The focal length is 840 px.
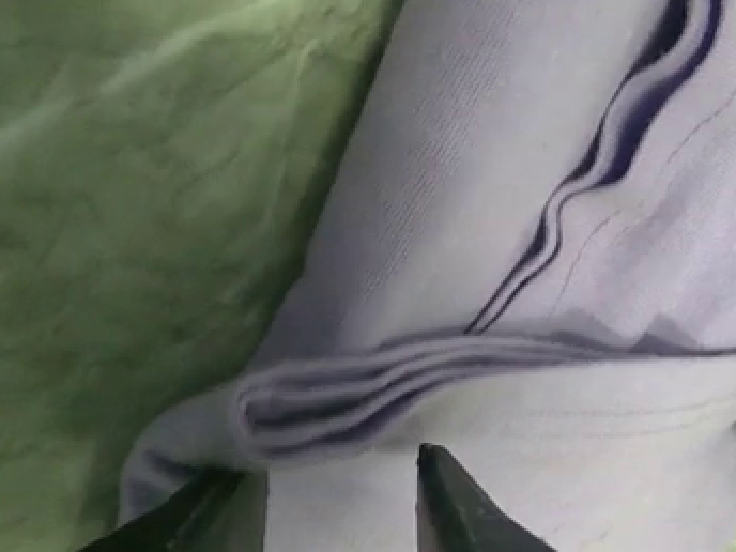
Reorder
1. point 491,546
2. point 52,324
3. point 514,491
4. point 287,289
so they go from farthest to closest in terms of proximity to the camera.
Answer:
point 514,491 → point 287,289 → point 52,324 → point 491,546

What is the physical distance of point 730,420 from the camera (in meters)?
0.246

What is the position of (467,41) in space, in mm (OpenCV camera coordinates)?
(14, -33, 121)

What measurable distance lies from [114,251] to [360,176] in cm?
3.8

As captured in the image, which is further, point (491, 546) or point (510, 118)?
point (510, 118)

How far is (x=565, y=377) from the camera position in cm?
17.0

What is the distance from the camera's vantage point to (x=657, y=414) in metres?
0.201

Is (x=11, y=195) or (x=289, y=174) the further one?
(x=289, y=174)

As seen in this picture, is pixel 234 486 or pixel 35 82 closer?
pixel 35 82

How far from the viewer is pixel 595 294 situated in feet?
0.552

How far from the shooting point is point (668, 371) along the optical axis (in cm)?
19.4

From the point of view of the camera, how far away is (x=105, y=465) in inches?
5.35

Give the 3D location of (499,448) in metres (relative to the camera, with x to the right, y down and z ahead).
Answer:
(0.028, 0.037, 0.178)

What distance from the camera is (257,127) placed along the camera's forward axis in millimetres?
119

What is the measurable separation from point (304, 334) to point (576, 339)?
6.4 cm

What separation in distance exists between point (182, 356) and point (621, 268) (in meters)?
0.088

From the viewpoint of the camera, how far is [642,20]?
136 mm

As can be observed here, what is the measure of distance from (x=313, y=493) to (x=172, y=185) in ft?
0.232

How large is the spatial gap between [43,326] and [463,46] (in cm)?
7.1

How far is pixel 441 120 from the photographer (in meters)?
0.125

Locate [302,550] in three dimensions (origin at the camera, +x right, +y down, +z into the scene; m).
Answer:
(-0.013, 0.056, 0.167)

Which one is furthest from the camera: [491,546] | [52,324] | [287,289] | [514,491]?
[514,491]
